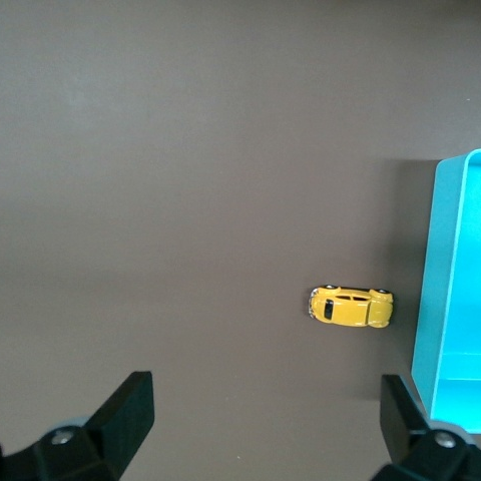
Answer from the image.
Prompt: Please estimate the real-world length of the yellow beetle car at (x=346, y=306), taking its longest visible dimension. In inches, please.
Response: 4.2 in

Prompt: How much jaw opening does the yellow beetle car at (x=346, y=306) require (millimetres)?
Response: 47 mm

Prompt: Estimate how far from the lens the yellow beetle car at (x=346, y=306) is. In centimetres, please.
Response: 48.0 cm

